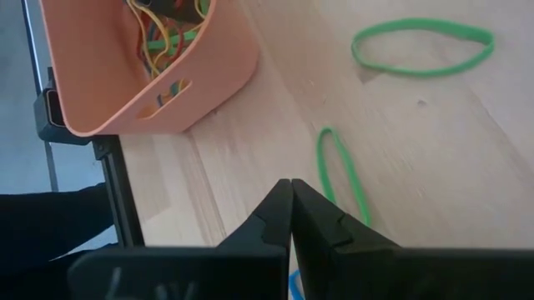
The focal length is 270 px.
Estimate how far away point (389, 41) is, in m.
0.172
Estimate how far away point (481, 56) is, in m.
0.148
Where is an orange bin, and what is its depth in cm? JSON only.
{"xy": [108, 92], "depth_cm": 23.5}
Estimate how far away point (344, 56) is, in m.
0.185
